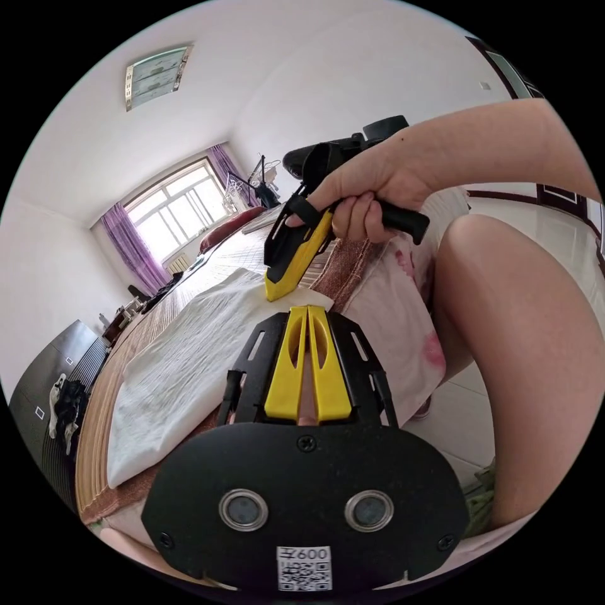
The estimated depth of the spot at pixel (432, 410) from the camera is 61.3 cm.
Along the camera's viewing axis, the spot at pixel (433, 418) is 58.9 cm out.
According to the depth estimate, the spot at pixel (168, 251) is 404.7 cm from the camera.
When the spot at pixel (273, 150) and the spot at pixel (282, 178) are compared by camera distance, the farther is the spot at pixel (282, 178).
